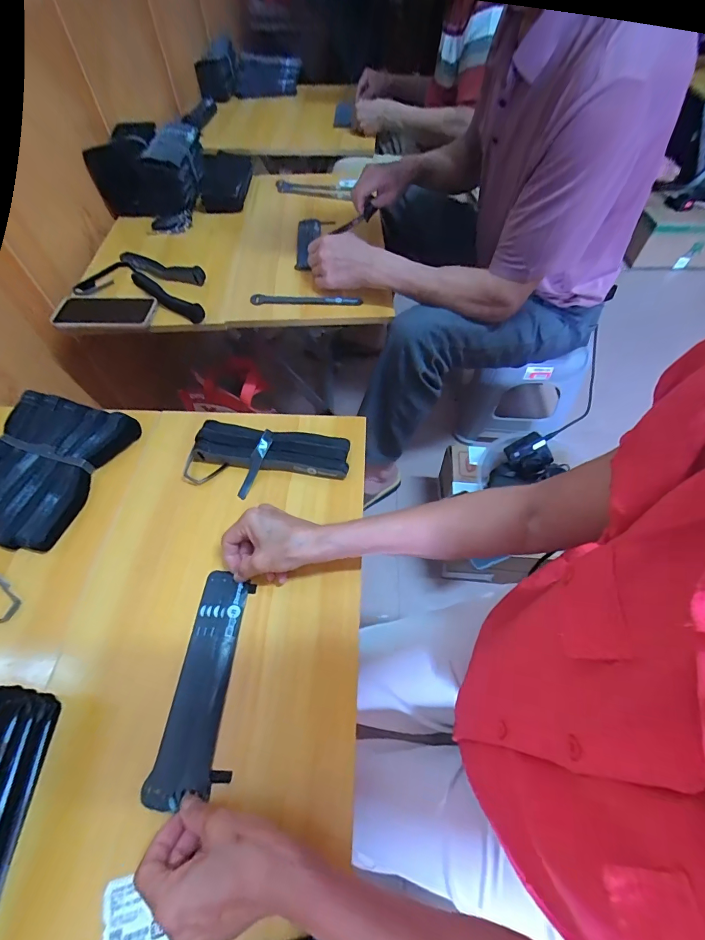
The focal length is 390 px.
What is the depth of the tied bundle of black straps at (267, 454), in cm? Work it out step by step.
Endpoints: (189, 454), (346, 476)
Physical size ≈ 20.4 cm
Apparent size = √((346 - 189)² + (476 - 454)²) = 159 px
Depth = focal length · physical size / apparent size = 390 · 20.4 / 159 = 50.0 cm
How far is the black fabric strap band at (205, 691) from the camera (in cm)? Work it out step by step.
Endpoints: (243, 582), (172, 813)
Physical size ≈ 23.5 cm
Apparent size = √((243 - 172)² + (813 - 582)²) = 242 px
Depth = focal length · physical size / apparent size = 390 · 23.5 / 242 = 37.9 cm
